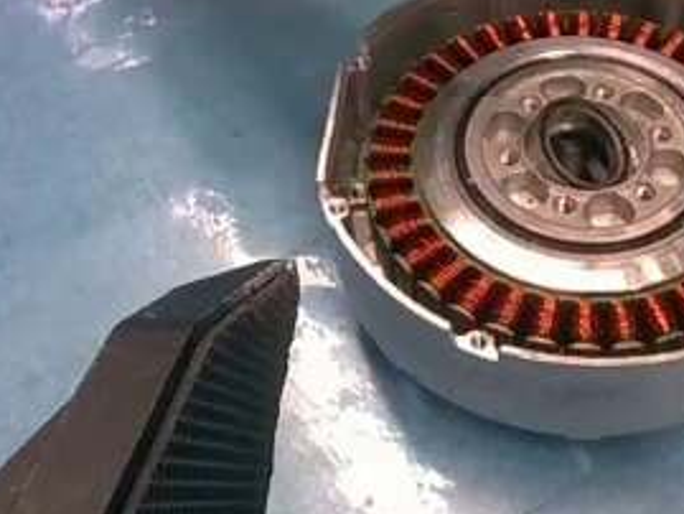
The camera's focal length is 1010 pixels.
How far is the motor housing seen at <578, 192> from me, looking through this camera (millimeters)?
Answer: It's 164 mm away.
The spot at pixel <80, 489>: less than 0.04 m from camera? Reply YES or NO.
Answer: NO
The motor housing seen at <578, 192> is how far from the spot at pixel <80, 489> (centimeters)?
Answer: I'd say 11.3 cm.
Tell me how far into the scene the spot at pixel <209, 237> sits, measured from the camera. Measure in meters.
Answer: The depth is 0.208 m.
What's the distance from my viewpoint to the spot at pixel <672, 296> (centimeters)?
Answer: It's roughly 15.5 cm from the lens.
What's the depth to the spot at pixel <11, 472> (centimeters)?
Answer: The spot at pixel <11, 472> sits about 7.0 cm away.
